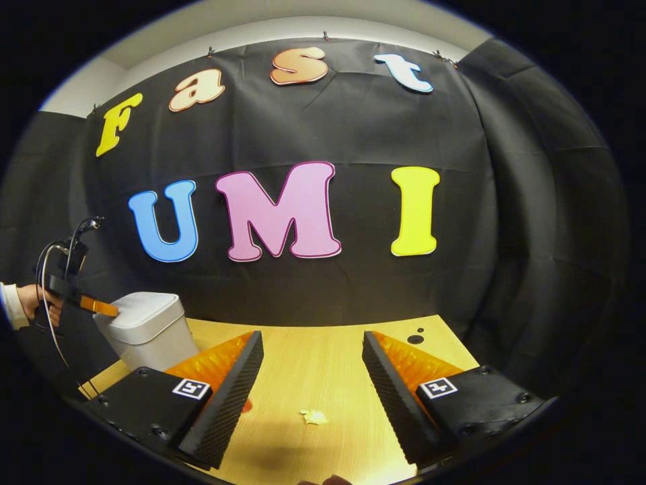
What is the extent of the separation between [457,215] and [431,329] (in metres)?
0.44

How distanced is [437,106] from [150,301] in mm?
1041

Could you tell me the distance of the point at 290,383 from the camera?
439 mm

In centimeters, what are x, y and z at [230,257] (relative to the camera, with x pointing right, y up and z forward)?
(-29.2, -5.4, 63.9)

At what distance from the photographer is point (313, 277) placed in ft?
2.14

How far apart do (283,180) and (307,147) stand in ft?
0.42

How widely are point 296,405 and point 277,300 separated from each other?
398mm

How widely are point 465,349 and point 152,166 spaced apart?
124.4 centimetres

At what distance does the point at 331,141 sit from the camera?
0.53 m

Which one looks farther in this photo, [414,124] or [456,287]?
[456,287]

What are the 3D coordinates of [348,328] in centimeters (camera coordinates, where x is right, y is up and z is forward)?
(9.4, -34.2, 70.5)

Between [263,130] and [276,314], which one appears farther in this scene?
[276,314]

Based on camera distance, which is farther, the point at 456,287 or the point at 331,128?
the point at 456,287

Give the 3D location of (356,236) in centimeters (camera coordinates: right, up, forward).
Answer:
(9.7, 2.1, 60.8)

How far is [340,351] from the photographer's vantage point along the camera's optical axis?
0.57 metres

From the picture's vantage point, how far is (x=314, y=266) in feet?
2.10

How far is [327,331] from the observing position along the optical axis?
0.69 m

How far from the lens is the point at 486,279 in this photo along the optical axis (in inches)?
25.31

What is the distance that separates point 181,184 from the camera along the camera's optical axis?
1.872ft

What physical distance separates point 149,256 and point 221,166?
0.49 m

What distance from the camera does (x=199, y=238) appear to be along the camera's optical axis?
62.4 centimetres
